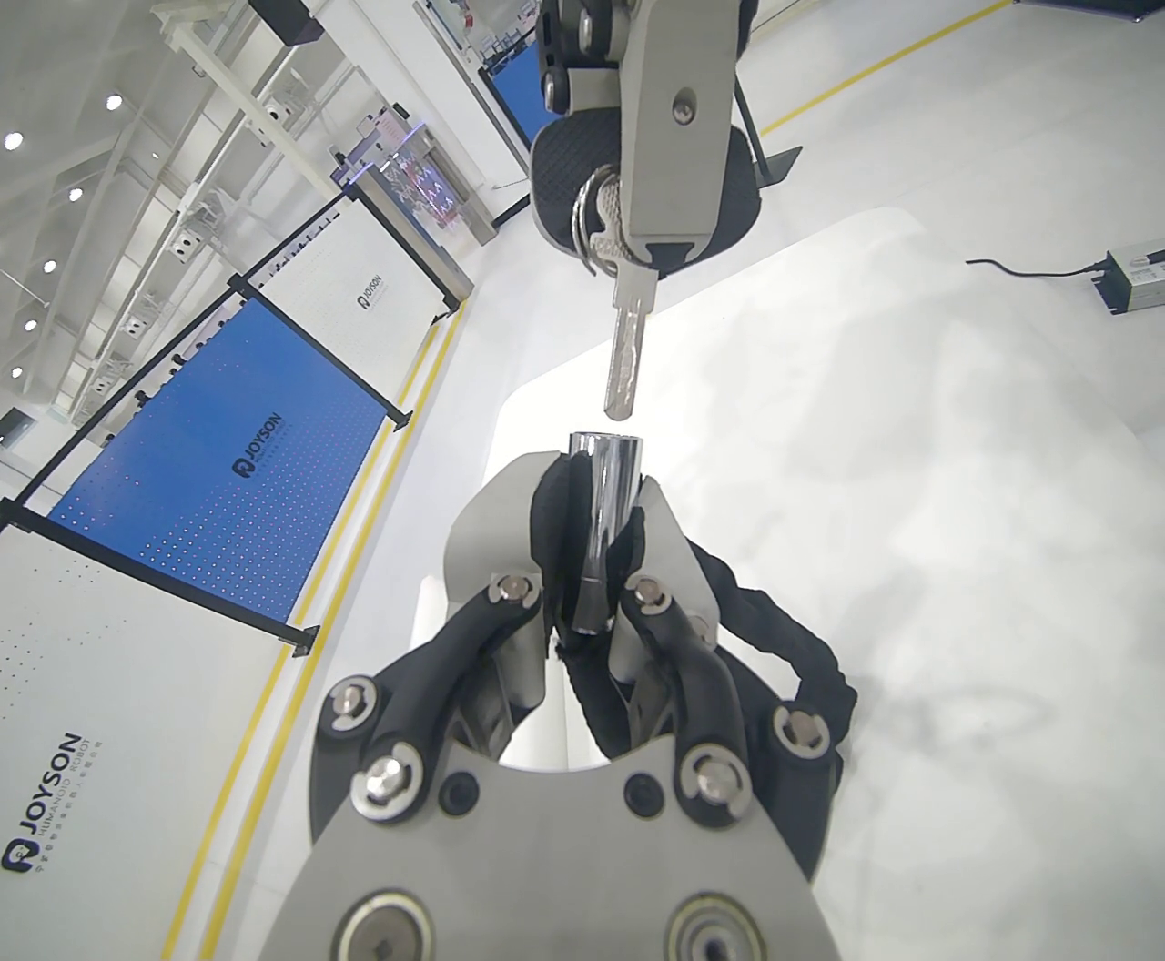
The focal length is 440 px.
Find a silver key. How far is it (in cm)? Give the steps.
Location: (637, 281)
Endpoints: (622, 419), (638, 263)
Apparent size = sqrt((638 - 622)**2 + (419 - 263)**2) = 157 px
Actual size ~ 3.8 cm
Depth = focal length * actual size / apparent size = 440 * 3.8 / 157 = 10.6 cm
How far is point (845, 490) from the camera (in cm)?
33.6
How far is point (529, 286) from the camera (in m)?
3.068
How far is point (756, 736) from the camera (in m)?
0.071
